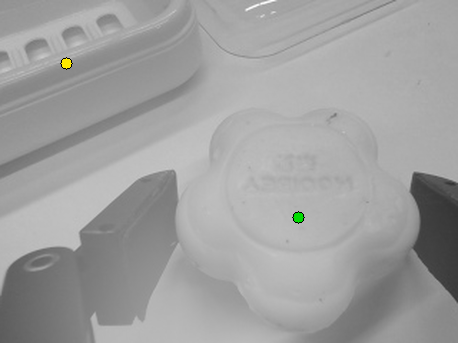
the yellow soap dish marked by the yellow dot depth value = 10.2 cm
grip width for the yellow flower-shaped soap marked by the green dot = 5.7 cm
